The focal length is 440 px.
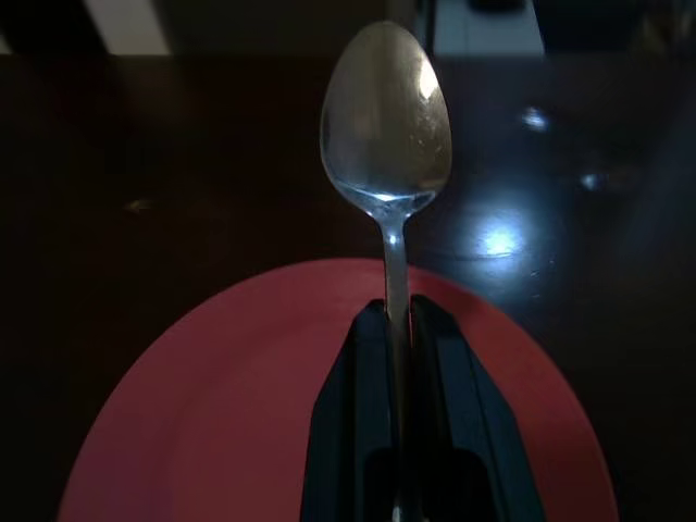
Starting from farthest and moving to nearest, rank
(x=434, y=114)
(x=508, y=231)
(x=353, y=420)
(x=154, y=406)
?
(x=508, y=231)
(x=154, y=406)
(x=434, y=114)
(x=353, y=420)

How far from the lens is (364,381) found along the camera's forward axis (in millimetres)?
75

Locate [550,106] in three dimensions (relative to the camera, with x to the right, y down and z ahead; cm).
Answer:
(19.0, -14.0, 41.5)

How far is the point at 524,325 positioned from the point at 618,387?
49 mm

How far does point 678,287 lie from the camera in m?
0.248

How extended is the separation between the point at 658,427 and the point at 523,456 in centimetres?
17.0

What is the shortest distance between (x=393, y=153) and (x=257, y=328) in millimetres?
136

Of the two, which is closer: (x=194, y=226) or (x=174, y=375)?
(x=174, y=375)

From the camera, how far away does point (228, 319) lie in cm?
22.7

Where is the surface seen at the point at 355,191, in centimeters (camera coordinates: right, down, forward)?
(0.2, -1.8, 12.9)

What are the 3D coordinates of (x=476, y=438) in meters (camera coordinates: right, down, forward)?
(0.019, 0.028, 0.066)

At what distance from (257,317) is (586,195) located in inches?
9.77

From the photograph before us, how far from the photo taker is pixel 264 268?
0.271 metres

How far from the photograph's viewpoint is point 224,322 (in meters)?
0.226

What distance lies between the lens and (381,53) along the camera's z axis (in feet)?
0.414

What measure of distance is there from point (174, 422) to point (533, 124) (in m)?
0.364

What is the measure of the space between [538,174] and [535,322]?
0.151m

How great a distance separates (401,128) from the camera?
0.125 m

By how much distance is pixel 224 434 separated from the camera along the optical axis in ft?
0.644

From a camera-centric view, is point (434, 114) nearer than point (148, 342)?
Yes

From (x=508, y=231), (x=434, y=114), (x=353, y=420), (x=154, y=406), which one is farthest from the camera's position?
(x=508, y=231)

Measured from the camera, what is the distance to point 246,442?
0.194 meters

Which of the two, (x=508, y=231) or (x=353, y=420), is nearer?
(x=353, y=420)
